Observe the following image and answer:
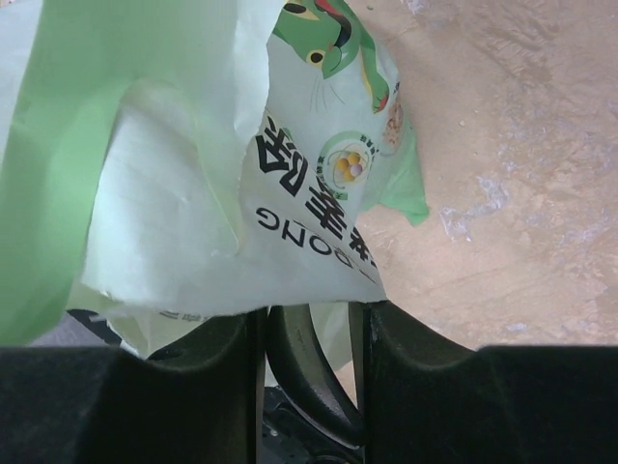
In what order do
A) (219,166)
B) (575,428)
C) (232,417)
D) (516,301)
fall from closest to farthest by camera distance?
(575,428), (232,417), (219,166), (516,301)

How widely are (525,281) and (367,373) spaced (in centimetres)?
27.7

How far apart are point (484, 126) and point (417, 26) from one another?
89mm

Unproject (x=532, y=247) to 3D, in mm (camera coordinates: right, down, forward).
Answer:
(179, 9, 311)

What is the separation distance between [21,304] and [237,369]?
51mm

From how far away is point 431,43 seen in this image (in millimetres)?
278

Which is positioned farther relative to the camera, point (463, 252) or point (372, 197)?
point (463, 252)

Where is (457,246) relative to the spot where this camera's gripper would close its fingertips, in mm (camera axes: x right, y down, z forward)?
(123, -8, 176)

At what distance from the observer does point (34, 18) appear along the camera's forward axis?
8.6 centimetres

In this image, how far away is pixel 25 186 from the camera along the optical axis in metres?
0.084

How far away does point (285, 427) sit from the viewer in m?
0.438

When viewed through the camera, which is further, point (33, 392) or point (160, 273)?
point (160, 273)

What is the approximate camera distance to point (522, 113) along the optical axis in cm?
27.9

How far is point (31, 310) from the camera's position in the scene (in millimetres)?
84

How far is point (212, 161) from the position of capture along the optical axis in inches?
3.78

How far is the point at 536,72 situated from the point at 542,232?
0.122 m

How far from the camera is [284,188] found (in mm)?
108

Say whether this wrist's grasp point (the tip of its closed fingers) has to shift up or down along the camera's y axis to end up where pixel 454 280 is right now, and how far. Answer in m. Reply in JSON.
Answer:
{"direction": "down", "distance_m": 0.023}

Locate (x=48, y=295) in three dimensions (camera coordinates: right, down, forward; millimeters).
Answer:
(-62, 13, 86)

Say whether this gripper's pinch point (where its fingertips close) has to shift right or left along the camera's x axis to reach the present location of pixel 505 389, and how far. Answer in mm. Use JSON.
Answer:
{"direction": "right", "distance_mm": 19}

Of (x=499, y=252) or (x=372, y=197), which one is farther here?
(x=499, y=252)

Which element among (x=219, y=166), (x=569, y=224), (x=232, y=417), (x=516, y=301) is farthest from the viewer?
(x=516, y=301)

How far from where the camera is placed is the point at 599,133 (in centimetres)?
27.1

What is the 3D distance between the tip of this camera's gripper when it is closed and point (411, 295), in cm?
22.6

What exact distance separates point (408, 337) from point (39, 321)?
8.4 cm

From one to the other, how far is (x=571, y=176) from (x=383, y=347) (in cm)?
28.4

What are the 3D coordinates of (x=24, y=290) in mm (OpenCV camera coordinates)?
(-64, 12, 83)
